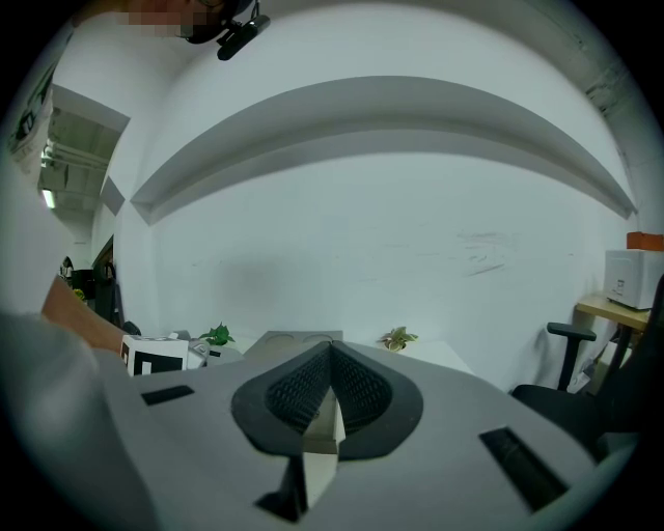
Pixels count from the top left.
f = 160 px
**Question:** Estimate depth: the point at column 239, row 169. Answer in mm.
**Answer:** Close to 492 mm.

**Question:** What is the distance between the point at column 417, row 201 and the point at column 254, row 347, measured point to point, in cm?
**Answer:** Somewhere around 60.2 cm.

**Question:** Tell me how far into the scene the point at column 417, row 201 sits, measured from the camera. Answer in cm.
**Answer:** Looks like 39.0 cm.

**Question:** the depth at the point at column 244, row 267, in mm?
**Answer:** About 498 mm from the camera.

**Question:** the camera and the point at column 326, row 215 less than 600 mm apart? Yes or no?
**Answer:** Yes

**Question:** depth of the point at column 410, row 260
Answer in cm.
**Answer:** Estimated at 40.2 cm.

